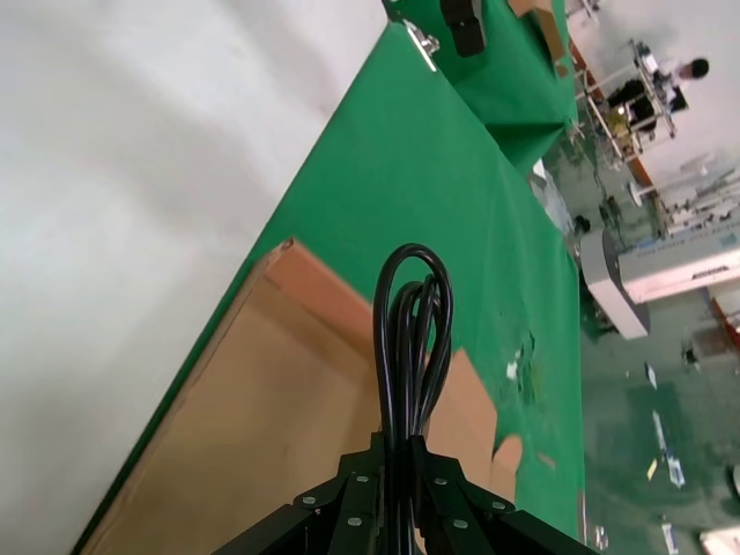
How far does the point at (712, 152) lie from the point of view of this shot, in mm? 5210 mm or so.
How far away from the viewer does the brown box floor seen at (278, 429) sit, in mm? Somewhere near 331 mm.
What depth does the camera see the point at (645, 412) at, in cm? About 324.2 cm.
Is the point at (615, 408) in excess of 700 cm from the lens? No.
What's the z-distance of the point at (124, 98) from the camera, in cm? The point at (124, 98) sits about 32.1 cm away.
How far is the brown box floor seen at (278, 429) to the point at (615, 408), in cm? Roughly 308.6 cm in a straight line.
